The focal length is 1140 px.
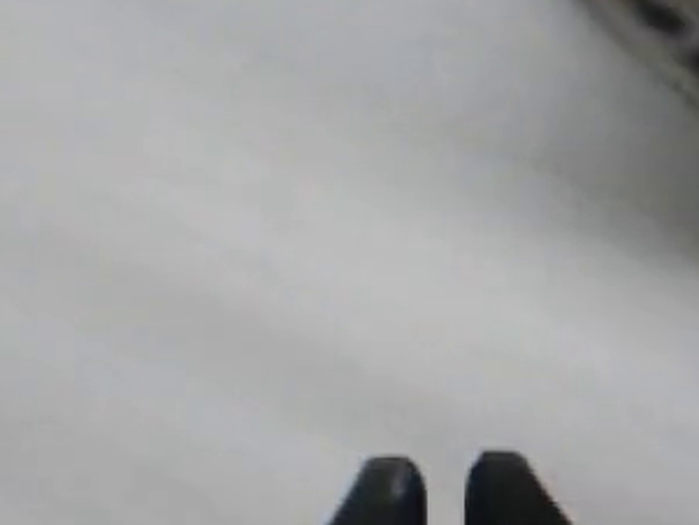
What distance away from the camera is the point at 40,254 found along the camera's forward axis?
0.351m

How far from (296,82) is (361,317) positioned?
0.070 m

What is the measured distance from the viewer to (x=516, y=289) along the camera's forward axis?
308 mm

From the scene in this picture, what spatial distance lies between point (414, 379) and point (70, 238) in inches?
4.47

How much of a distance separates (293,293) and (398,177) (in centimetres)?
4.5

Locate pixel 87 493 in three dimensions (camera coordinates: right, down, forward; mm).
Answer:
(-77, 68, 342)

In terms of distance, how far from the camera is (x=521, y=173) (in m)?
0.309

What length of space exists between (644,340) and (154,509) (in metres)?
0.149

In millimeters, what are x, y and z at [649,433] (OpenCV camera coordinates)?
(79, 45, 297)

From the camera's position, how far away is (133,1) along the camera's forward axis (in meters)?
0.347

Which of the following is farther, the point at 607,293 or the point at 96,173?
the point at 96,173

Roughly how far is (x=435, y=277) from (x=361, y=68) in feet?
0.208

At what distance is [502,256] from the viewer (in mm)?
310

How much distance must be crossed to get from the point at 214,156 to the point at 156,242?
0.031 metres

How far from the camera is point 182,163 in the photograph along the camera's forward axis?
33.9 cm

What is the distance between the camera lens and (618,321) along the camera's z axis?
0.984ft

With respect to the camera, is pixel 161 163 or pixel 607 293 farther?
pixel 161 163

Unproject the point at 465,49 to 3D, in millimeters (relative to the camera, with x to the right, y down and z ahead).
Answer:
(32, -59, 316)

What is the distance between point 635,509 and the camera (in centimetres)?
29.7

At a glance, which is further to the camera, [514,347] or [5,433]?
[5,433]

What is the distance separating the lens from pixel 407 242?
12.52 inches
